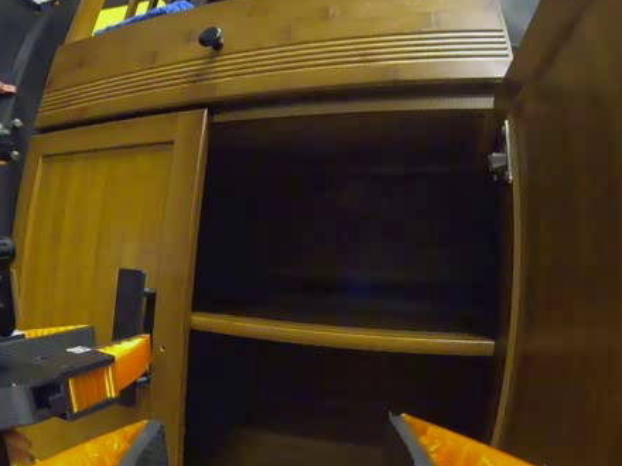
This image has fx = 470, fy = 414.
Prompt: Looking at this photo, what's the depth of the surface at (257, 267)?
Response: ~742 mm

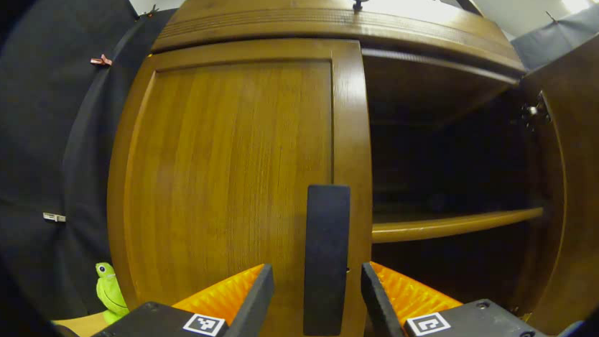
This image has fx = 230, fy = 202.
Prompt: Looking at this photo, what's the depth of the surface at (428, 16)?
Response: ~227 mm

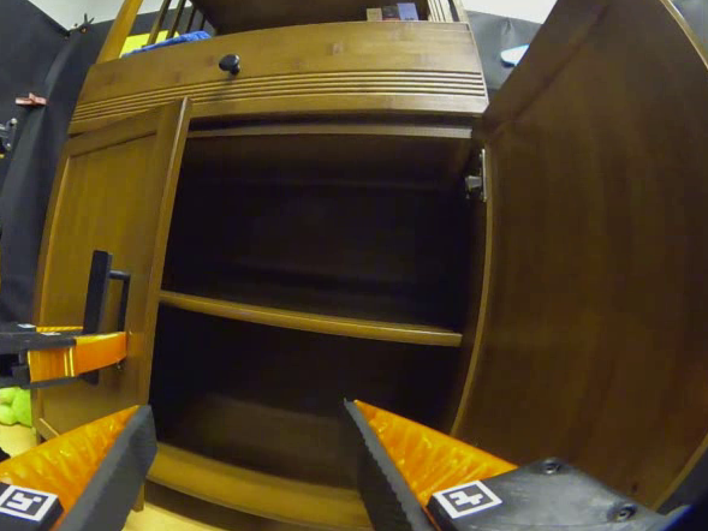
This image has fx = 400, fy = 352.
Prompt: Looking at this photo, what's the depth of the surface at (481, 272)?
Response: ~309 mm

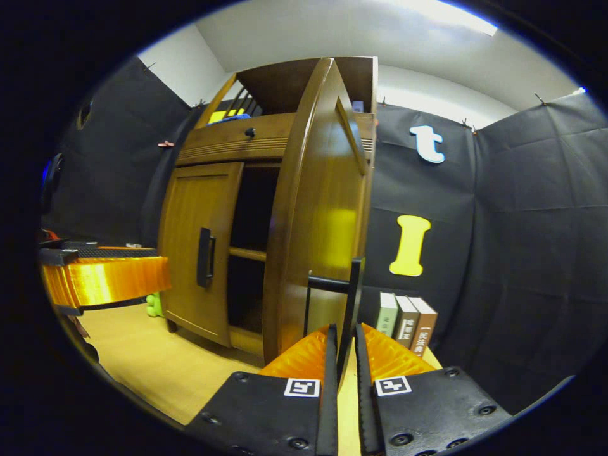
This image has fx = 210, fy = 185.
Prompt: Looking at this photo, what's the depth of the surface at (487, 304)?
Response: ~531 mm

